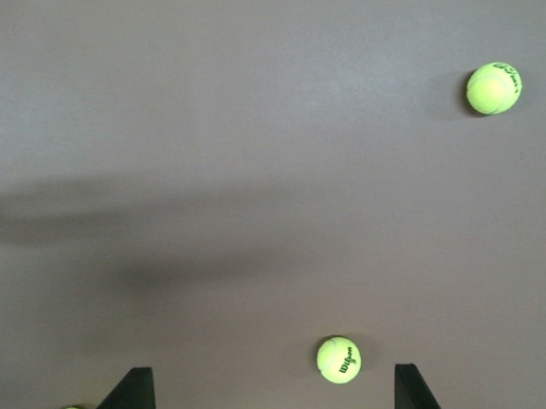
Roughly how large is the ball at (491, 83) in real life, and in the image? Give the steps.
True span ≈ 6.5 cm
Edge pixels: (483, 66), (505, 110)
Span in the image = √((505 − 483)² + (110 − 66)²) = 49 px
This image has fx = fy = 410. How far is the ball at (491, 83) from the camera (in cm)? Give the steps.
Distance from the camera = focal length × true span ÷ span in the image = 410 × 6.5 ÷ 49 = 54.4 cm
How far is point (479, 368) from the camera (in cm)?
68.0
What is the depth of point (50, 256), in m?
0.637
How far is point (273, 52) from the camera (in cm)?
56.4
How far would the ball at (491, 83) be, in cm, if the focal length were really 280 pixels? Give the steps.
Distance from the camera = focal length × true span ÷ span in the image = 280 × 6.5 ÷ 49 = 37.1 cm
